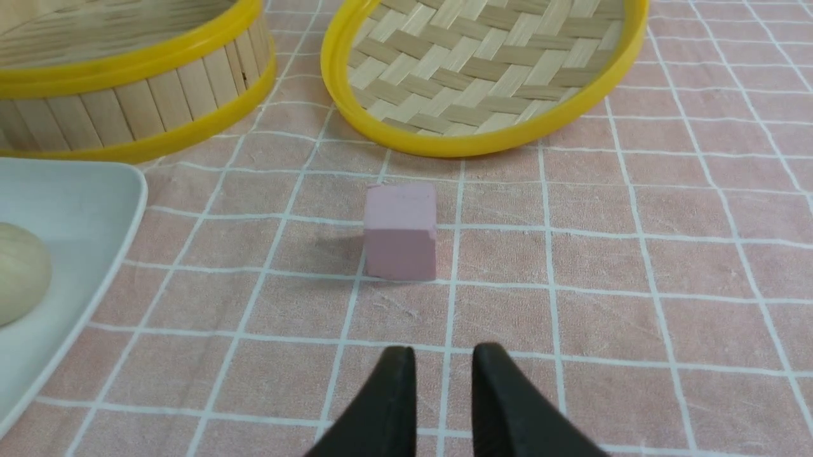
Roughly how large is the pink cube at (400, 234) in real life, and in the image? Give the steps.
True span: about 4.7 cm
Edges: (400, 185), (400, 280)
Span in pixels = 280 - 185 = 95 px
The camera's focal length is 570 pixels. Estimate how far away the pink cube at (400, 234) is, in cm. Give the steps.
Distance from the camera = focal length * true span / span in pixels = 570 * 4.7 / 95 = 28.2 cm
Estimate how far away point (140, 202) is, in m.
0.29
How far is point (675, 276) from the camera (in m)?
0.29
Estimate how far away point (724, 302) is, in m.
0.27
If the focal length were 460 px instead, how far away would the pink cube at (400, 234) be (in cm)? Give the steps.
Distance from the camera = focal length * true span / span in pixels = 460 * 4.7 / 95 = 22.8 cm
